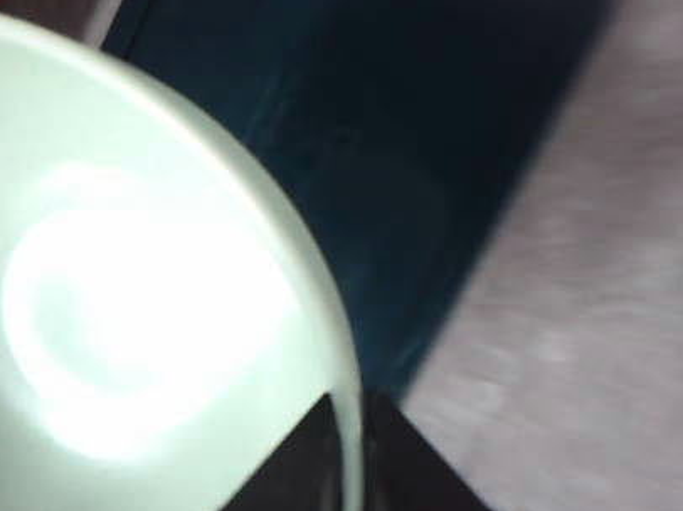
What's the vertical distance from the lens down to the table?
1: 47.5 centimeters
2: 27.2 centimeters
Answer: 2
